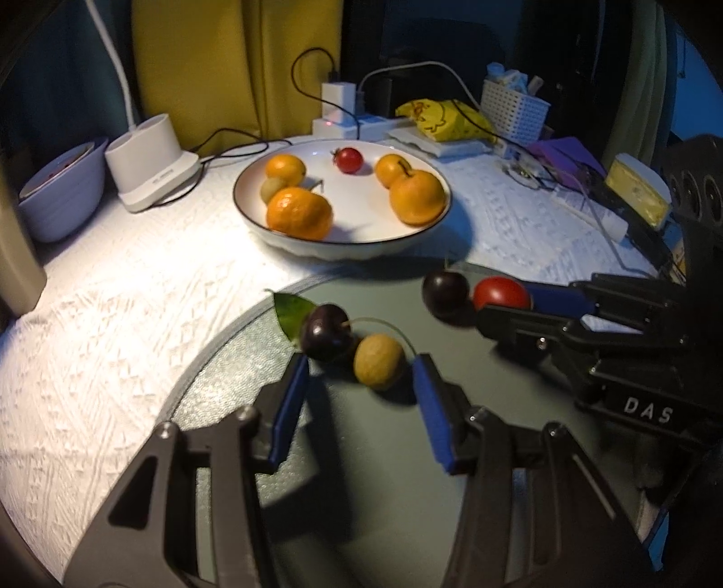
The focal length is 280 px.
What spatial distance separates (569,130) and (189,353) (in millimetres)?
695

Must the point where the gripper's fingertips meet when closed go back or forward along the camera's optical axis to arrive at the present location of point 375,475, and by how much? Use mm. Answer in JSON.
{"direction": "back", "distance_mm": 30}

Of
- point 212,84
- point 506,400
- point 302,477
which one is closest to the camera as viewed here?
point 302,477

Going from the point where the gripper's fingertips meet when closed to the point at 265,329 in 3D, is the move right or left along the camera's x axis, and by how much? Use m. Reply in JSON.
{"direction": "left", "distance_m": 0.050}

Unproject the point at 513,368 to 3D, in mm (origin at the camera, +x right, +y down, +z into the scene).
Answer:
(86, 42, 135)

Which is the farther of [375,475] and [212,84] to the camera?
[212,84]

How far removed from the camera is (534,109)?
1.032 ft

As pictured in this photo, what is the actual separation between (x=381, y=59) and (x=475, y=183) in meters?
0.23

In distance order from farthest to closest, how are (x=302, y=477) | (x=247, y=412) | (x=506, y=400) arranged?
(x=506, y=400)
(x=302, y=477)
(x=247, y=412)

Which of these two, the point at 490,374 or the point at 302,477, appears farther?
the point at 490,374

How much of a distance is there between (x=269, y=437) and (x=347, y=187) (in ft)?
0.71

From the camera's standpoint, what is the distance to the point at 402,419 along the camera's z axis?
0.12m

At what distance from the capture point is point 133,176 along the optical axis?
0.21m

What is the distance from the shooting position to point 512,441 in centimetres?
6.7

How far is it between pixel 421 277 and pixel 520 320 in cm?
7.7

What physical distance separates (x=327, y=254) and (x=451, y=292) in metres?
0.07

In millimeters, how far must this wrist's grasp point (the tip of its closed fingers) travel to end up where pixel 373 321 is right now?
29

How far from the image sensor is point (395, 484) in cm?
9.8

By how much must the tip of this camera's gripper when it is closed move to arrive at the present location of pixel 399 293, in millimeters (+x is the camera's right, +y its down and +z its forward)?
(24, -35, 35)

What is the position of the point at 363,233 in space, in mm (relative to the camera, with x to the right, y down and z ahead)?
(2, -43, 196)

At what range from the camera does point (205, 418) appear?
107 mm

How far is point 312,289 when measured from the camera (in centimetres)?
16.2

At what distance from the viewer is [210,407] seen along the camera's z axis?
110 mm

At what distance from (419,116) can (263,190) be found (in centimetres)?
24.1

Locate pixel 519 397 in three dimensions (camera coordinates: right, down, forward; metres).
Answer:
(0.086, 0.056, 0.124)

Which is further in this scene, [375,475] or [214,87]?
[214,87]

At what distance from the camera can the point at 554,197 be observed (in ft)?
0.93
